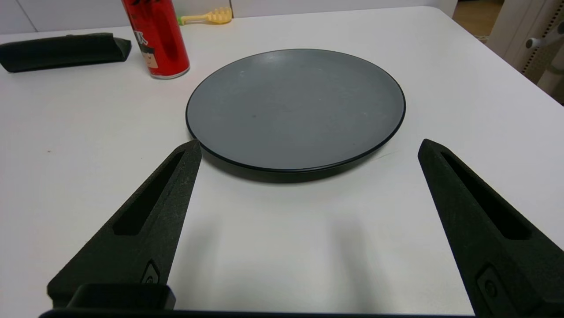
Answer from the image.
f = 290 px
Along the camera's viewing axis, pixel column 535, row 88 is 32.9 centimetres out.
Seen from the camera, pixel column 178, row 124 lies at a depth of 31.7 centimetres.
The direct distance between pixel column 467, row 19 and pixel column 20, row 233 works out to 293.3 centimetres.
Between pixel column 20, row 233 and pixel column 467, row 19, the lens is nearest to pixel column 20, row 233.
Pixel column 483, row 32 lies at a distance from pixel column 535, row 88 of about 225.0 centimetres.
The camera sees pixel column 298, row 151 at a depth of 25.6 centimetres.
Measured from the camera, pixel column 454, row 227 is 9.8 centimetres away.
